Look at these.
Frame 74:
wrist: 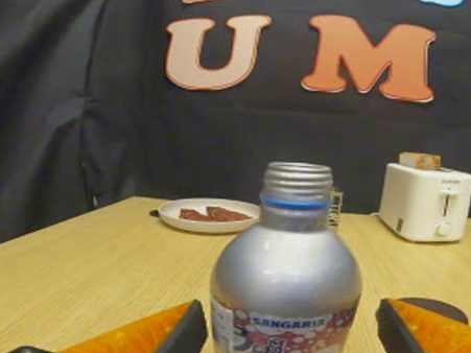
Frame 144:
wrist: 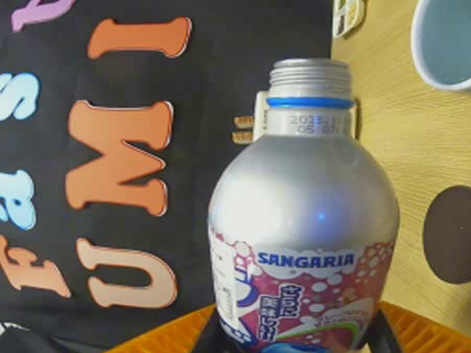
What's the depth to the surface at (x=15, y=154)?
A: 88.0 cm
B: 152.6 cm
A
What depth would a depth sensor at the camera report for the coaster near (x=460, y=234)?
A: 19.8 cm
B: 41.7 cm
A
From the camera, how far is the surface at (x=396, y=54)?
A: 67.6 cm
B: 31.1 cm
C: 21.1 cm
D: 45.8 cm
B
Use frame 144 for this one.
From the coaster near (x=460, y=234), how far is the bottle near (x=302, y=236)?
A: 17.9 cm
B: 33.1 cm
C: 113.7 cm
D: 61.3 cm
A
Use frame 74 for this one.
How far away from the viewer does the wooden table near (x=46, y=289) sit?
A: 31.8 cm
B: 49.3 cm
A
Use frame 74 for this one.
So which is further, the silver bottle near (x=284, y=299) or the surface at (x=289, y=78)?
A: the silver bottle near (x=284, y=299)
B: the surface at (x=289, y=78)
B
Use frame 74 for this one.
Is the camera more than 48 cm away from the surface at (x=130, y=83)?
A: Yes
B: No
A
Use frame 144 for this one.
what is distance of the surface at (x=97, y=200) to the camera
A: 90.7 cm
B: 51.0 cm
A
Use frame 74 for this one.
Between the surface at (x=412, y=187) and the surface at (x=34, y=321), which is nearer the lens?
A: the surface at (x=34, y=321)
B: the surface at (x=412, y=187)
A
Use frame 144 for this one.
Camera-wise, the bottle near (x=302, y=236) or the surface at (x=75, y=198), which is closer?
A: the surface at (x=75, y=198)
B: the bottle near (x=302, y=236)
B
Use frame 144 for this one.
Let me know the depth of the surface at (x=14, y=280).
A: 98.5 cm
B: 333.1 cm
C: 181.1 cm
A
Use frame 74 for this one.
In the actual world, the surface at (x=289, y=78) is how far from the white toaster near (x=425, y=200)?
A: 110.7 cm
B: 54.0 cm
B
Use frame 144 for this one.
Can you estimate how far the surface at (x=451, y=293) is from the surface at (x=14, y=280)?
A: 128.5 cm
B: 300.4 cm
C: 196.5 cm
A
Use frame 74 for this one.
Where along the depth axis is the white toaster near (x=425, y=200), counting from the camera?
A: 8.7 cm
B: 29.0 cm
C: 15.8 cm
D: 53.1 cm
D
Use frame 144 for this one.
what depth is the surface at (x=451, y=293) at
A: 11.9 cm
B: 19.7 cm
B
